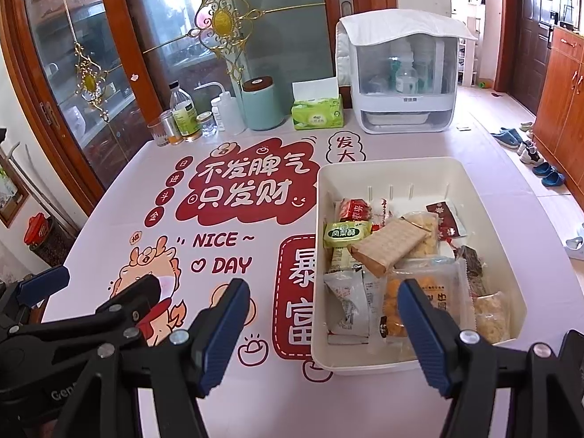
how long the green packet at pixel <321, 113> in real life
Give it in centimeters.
12.9 cm end to end.
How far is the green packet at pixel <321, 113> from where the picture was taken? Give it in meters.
I'd estimate 0.656 m.
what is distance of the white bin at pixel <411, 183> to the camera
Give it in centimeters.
Close to 45.2 cm.
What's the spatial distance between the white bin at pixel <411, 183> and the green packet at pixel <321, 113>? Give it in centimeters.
Close to 32.7 cm.
